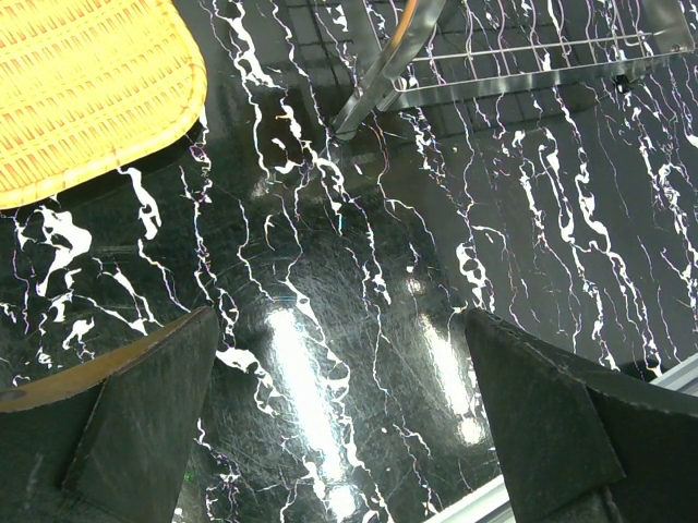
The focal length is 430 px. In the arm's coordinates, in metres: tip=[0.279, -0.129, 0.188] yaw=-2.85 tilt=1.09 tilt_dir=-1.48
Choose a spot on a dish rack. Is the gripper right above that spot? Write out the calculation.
Dish rack: at (525, 51)
Going straight down, the gripper lands at: (262, 333)
Error right in the picture ~ 0.263 m
Error up in the picture ~ 0.301 m
Picture right, in the arm's axes = (cos(yaw), sin(yaw)) = (cos(-2.85), sin(-2.85)) = (-0.958, -0.287)
Picture up, in the arm's axes = (-sin(yaw), cos(yaw)) = (0.287, -0.958)
Move = error right * picture right + error up * picture up = 0.263 * (-0.958, -0.287) + 0.301 * (0.287, -0.958) = (-0.166, -0.364) m
Goal = tip + move = (0.279, -0.129) + (-0.166, -0.364) = (0.113, -0.493) m
Length of the move = sqrt((-0.166)**2 + (-0.364)**2) = 0.400 m
Lined up (within 0.02 m)? 0.400 >= 0.02, so no
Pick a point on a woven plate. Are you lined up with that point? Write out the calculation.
Woven plate: at (103, 76)
Going straight down, the gripper lands at: (262, 333)
Error right in the picture ~ -0.121 m
Error up in the picture ~ 0.172 m
Picture right, in the arm's axes = (cos(yaw), sin(yaw)) = (cos(-2.85), sin(-2.85)) = (-0.958, -0.287)
Picture up, in the arm's axes = (-sin(yaw), cos(yaw)) = (0.287, -0.958)
Move = error right * picture right + error up * picture up = -0.121 * (-0.958, -0.287) + 0.172 * (0.287, -0.958) = (0.165, -0.130) m
Goal = tip + move = (0.279, -0.129) + (0.165, -0.130) = (0.444, -0.259) m
Length of the move = sqrt(0.165**2 + (-0.130)**2) = 0.210 m
Lined up (within 0.02 m)? 0.210 >= 0.02, so no
